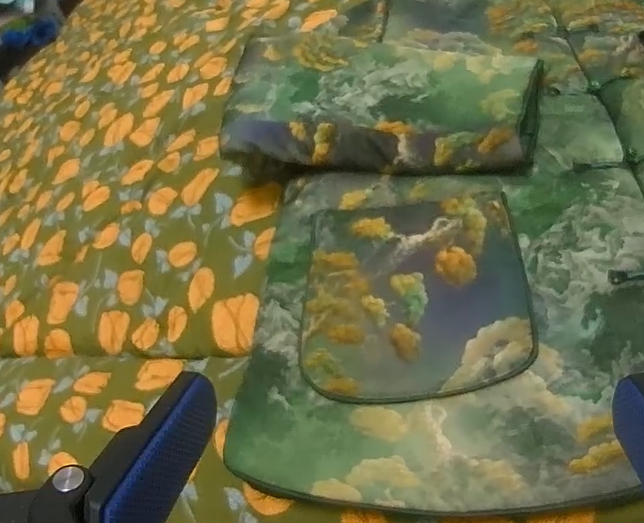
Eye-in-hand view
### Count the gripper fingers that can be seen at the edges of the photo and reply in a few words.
Two gripper fingers

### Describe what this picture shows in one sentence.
A green, cloud-patterned fabric item with a rounded patch and a folded-over part lies on an olive cloth printed with orange flowers, with blue gripper fingers at the edges of the view.

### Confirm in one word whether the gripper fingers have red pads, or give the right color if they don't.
Blue

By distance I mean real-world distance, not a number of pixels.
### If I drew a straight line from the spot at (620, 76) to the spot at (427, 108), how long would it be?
about 6.7 inches

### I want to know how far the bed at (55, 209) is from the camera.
about 20.4 inches

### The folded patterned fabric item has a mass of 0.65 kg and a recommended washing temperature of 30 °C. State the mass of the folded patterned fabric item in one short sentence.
The folded patterned fabric item has a mass of 0.65 kg.

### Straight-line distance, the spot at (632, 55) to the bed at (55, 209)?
about 25.4 inches

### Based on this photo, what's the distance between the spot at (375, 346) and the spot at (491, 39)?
about 12.3 inches

